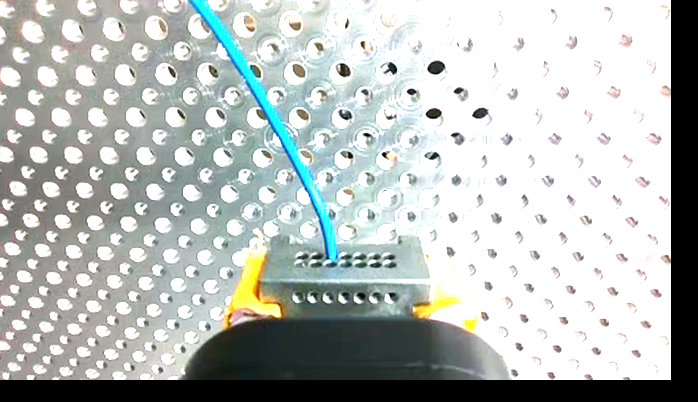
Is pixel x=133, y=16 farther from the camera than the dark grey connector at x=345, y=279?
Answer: yes
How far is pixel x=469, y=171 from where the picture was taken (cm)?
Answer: 21.9
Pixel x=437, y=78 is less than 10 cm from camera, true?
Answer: no
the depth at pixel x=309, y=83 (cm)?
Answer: 21.0
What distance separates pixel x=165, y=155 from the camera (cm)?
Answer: 23.8
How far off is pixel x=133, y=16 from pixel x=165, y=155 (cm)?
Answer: 6.5
